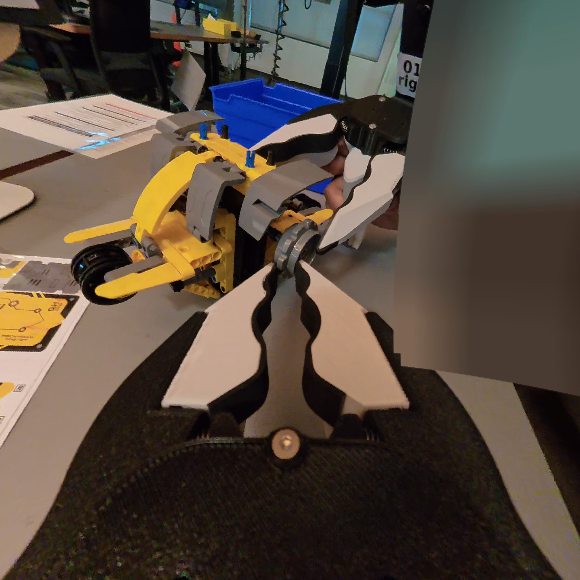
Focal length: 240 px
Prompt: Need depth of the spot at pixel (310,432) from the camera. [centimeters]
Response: 16.5

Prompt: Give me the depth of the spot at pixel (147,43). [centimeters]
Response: 160.3

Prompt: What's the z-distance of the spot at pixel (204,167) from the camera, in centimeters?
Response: 12.8

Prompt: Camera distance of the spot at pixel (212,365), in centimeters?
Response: 7.4

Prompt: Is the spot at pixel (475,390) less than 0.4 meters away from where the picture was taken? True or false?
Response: true

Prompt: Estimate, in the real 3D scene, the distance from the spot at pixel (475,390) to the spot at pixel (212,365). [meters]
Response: 0.238

